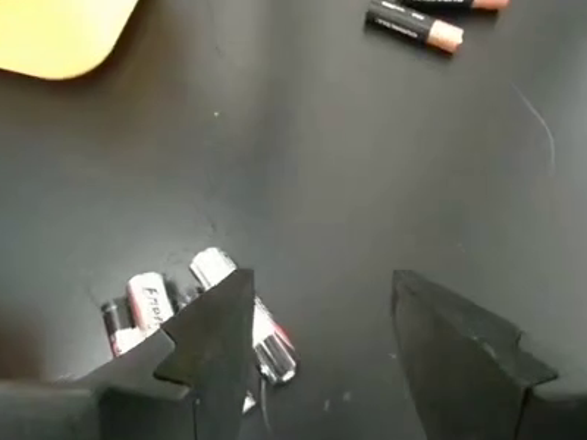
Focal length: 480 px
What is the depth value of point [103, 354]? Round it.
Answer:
17 cm
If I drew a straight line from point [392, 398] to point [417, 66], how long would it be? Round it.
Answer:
14 cm
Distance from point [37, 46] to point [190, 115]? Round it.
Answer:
7 cm
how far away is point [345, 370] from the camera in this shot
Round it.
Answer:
18 cm
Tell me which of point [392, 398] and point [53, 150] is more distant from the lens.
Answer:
point [53, 150]
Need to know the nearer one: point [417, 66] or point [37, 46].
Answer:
point [37, 46]
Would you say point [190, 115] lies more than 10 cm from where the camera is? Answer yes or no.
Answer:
yes
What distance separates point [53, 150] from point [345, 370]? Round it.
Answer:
15 cm
